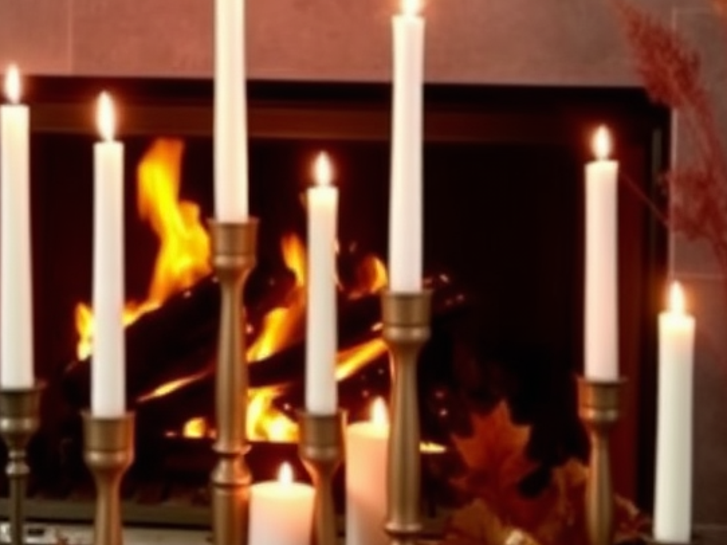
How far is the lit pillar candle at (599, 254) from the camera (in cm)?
158.5
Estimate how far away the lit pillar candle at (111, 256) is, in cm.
152.3
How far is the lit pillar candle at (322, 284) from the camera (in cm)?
154.1
